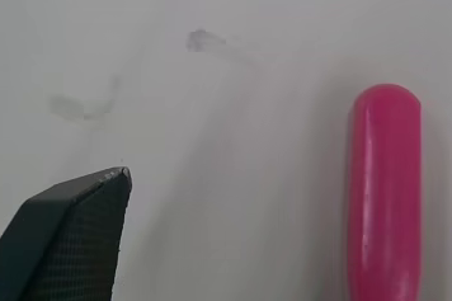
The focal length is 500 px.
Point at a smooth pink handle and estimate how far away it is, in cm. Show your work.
Location: (386, 151)
Opposite edges: (348, 237), (419, 237)
Size in pixels = 419 - 348 = 71 px
Actual size ≈ 1.9 cm
Distance from the camera = focal length * actual size / size in pixels = 500 * 1.9 / 71 = 13.4 cm
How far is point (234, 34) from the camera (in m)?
0.17
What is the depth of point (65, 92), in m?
0.17
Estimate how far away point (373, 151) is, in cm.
13.9
